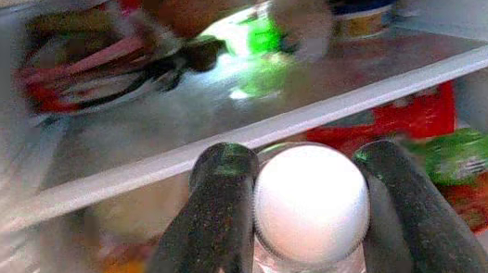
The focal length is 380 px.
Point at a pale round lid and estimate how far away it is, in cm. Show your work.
Pixel: (311, 191)
Edges: (311, 145), (311, 265)
Span in the image = 265 - 145 = 120 px
True span ≈ 2.7 cm
Distance from the camera = focal length * true span / span in the image = 380 * 2.7 / 120 = 8.6 cm
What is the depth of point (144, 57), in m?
0.483
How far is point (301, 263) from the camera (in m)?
0.079
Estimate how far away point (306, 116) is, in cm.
34.5
